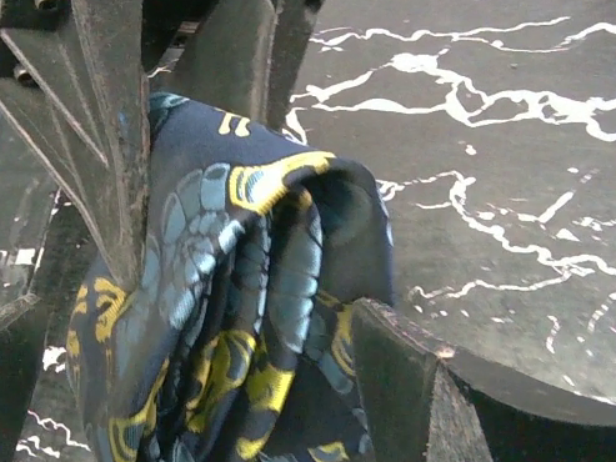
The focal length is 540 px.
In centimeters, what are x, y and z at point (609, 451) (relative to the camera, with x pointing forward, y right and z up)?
(5.7, 2.9, -2.1)

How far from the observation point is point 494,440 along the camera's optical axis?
0.254ft

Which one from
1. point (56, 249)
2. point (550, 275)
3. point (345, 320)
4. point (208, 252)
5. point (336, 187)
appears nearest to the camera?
point (208, 252)

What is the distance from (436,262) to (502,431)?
157 millimetres

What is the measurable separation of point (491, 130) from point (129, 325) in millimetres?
185

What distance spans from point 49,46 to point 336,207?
90 mm

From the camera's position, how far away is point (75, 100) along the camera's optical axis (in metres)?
0.140

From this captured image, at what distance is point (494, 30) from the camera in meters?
0.277

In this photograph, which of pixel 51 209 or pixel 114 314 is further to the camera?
pixel 51 209

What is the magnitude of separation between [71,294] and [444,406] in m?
0.208

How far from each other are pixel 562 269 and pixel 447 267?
41 mm

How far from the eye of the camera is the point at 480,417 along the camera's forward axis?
0.081 meters

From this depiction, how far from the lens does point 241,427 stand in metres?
0.145

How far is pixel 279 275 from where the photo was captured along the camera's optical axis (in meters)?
0.140

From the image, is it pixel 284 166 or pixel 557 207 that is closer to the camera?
pixel 284 166

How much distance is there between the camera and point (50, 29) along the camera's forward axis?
0.461 ft

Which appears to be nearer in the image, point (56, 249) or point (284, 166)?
point (284, 166)

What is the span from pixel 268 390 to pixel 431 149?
5.92 inches

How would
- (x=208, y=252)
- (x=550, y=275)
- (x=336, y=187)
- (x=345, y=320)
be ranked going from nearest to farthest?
(x=208, y=252) → (x=336, y=187) → (x=345, y=320) → (x=550, y=275)

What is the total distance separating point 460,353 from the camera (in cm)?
10.6

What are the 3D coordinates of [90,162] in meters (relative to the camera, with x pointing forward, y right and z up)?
(0.147, -0.062, 0.019)

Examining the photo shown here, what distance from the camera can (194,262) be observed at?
109 mm

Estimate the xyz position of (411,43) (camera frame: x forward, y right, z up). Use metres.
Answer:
(0.282, 0.050, 0.094)
